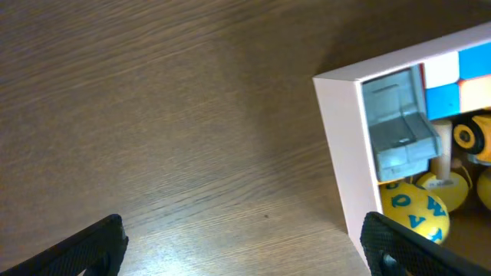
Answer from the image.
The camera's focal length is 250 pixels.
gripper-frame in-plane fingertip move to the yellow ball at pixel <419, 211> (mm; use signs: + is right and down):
[+144, +72]
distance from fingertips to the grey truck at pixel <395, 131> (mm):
139
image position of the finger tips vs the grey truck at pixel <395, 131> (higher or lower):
lower
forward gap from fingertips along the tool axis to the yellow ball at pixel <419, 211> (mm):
87
